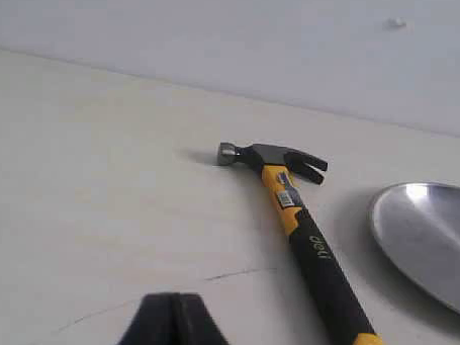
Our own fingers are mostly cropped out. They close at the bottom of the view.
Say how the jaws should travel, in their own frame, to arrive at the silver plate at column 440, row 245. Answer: 9.4 in right / 4.9 in down / 11.9 in forward
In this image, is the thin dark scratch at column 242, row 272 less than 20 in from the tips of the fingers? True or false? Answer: true
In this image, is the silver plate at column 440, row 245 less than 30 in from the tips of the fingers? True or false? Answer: true
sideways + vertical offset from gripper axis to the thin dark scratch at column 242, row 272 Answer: 2.1 in right / 4.7 in down
